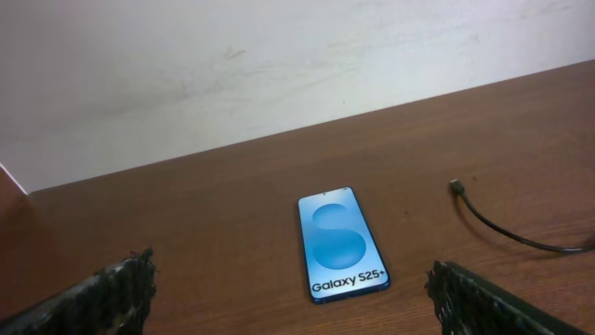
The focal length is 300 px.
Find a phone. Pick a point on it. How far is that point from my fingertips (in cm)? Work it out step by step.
Where the fingertips would meet: pixel (295, 274), depth ≈ 9.5 cm
Phone: pixel (346, 269), depth ≈ 29.7 cm
Forward = object depth − fingertip depth = 29.7 − 9.5 = 20.2 cm
Right of the fingertips ≈ 4.8 cm
Down from the fingertips ≈ 6.6 cm
Straight-line distance = √(forward² + right² + down²) = √(20.2² + 4.8² + 6.6²) = 21.8 cm
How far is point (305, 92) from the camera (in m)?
0.598
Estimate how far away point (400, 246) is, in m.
0.312
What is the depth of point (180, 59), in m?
0.548
